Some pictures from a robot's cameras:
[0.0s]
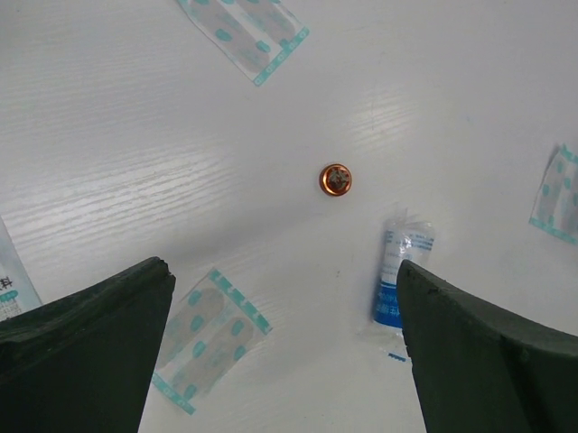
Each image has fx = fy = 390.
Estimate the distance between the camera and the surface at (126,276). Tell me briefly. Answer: It's 120 millimeters away.
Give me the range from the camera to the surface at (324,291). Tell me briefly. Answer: The camera is 316 millimeters from the surface at (324,291).
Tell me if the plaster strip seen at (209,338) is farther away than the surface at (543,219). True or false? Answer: False.
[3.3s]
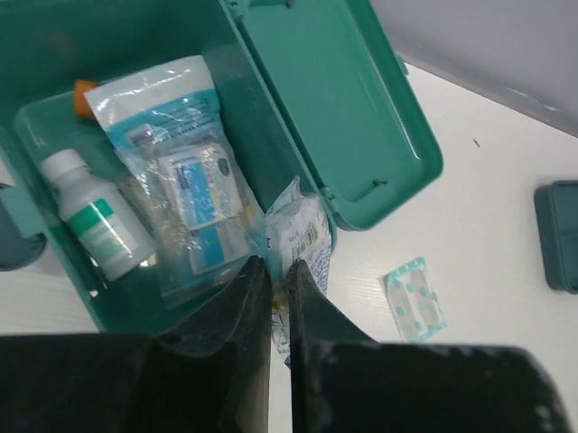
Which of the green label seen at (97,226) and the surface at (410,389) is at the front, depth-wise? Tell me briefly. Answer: the surface at (410,389)
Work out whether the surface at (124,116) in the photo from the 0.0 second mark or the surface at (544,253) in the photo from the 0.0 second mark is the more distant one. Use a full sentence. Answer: The surface at (544,253) in the photo from the 0.0 second mark is more distant.
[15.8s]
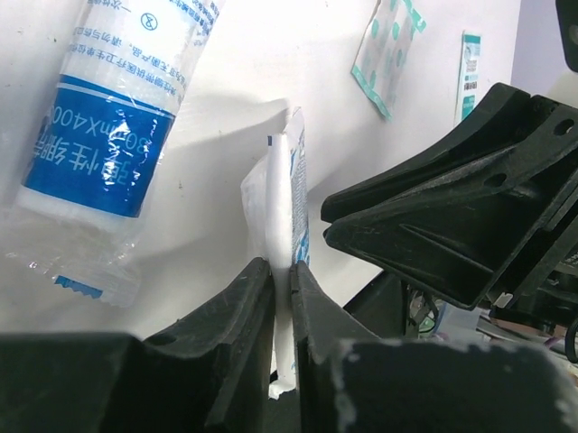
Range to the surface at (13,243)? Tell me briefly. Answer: Estimated at 122 millimeters.
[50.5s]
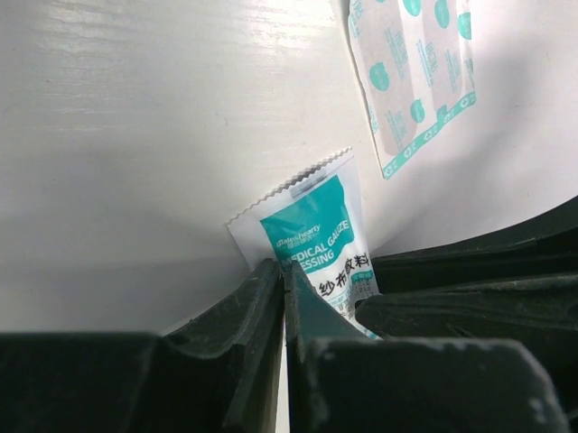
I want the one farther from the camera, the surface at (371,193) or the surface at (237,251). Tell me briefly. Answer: That would be the surface at (371,193).
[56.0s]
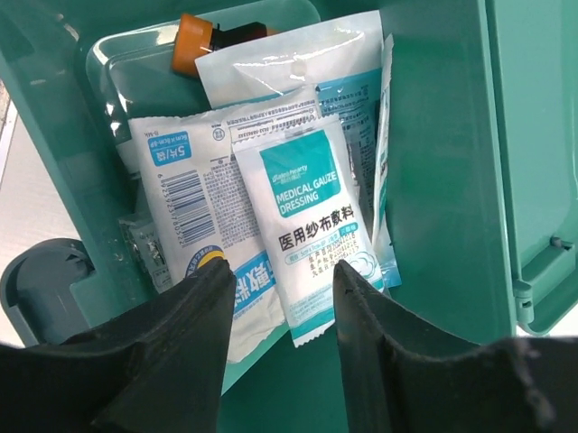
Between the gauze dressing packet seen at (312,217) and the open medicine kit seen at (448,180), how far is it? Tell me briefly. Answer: I'd say 64 millimeters.
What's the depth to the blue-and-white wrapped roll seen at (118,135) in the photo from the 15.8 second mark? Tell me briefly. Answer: It's about 113 millimeters away.
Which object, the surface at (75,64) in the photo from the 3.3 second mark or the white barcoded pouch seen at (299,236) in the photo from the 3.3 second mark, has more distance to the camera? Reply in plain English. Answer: the surface at (75,64) in the photo from the 3.3 second mark
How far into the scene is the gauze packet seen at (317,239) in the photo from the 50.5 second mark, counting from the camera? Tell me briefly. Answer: I'd say 149 millimeters.
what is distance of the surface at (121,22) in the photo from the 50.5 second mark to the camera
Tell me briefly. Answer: Approximately 93 millimeters.
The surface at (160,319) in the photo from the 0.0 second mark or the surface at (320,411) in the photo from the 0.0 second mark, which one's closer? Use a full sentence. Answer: That's the surface at (160,319) in the photo from the 0.0 second mark.
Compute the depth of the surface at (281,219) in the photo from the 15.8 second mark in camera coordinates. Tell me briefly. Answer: Maybe 135 millimeters.
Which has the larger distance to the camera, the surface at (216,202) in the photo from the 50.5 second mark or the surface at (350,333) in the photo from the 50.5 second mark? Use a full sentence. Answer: The surface at (216,202) in the photo from the 50.5 second mark is further away.
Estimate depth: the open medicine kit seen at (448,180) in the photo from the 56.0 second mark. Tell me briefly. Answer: It's about 179 millimeters away.
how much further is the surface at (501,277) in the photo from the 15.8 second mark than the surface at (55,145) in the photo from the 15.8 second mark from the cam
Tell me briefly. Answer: Looks like 83 millimeters.
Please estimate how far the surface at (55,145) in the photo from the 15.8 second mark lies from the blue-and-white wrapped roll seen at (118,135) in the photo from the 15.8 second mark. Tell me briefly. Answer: Close to 16 millimeters.
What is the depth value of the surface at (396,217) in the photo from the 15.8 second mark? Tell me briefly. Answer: It's 188 millimeters away.
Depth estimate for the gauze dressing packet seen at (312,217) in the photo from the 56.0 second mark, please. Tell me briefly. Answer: It's roughly 182 millimeters from the lens.
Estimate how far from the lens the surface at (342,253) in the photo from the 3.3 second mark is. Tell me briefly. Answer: Roughly 412 millimeters.
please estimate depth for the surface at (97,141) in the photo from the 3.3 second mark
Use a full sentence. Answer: The camera is 329 millimeters from the surface at (97,141) in the photo from the 3.3 second mark.
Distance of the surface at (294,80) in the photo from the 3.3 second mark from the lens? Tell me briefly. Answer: Estimated at 328 millimeters.
